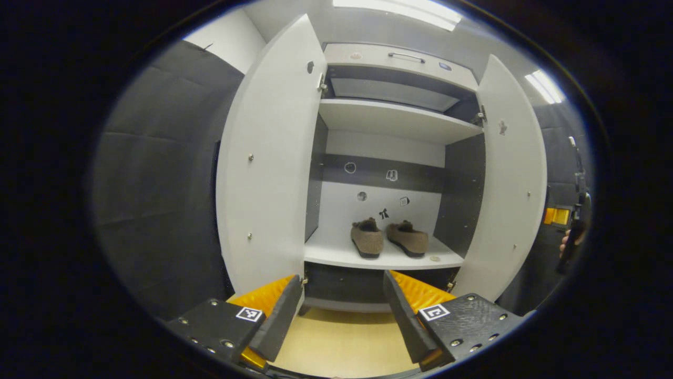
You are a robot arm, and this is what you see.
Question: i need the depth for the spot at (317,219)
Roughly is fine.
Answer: 63 centimeters

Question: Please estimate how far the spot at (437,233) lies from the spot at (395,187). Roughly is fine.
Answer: 29 centimeters

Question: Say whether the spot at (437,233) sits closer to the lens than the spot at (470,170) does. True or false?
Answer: False

